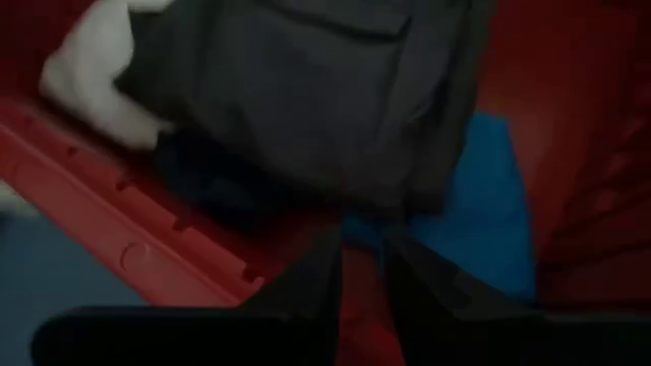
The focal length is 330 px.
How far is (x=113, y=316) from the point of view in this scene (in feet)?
0.113

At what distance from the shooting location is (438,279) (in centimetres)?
7.1

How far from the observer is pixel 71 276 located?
37.8 cm

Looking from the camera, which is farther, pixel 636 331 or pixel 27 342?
pixel 27 342

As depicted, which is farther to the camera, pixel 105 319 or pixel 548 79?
pixel 548 79

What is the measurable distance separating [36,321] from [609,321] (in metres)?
0.504

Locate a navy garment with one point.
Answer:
[225, 183]

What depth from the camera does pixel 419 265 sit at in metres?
0.079

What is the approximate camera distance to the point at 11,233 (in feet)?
1.337

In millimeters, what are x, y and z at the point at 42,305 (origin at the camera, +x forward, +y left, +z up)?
(370, 322, -138)

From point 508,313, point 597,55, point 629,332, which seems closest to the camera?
point 629,332

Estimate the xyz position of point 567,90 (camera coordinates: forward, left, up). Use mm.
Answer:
(307, -227, 88)

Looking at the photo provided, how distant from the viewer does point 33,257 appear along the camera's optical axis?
39.3cm

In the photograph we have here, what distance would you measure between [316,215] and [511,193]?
6.70 inches

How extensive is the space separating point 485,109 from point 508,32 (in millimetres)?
89

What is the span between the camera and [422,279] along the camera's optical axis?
73mm

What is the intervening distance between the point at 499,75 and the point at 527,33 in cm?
5.3

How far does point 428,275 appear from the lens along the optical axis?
0.074 meters
